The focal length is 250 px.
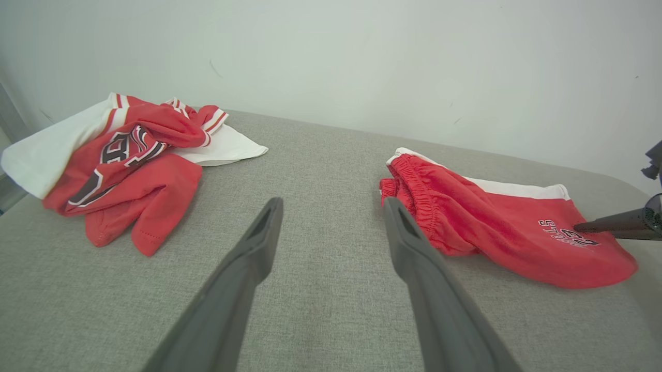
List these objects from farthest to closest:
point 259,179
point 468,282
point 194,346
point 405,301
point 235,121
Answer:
point 235,121, point 259,179, point 468,282, point 405,301, point 194,346

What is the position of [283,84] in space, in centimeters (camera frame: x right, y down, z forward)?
(-10.2, -20.4, 54.7)

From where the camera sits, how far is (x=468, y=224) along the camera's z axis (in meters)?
0.217

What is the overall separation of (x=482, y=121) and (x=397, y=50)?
27.2cm

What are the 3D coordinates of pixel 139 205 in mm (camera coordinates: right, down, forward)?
(-153, 21, 200)

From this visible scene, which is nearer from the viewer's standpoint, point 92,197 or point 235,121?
point 92,197

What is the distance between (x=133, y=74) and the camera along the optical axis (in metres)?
0.530

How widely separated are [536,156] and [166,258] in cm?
82.5

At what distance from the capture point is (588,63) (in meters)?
0.523

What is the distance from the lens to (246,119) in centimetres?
40.7

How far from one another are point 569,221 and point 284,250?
0.343m

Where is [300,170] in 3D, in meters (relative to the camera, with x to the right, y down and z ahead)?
(-0.036, -0.011, 0.307)

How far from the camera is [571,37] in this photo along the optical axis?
1.621 ft

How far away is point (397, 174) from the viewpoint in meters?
0.270

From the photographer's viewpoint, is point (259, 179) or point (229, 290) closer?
point (229, 290)

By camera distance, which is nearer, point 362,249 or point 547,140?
point 362,249

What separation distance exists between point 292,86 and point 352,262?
440mm

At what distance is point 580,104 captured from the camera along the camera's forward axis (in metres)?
0.576

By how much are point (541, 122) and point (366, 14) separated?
0.494 meters

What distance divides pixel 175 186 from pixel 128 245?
2.47 inches

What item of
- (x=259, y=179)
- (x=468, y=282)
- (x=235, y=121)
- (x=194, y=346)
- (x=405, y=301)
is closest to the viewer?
(x=194, y=346)

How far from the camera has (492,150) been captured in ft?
2.130

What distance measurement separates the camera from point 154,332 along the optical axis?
0.526 ft
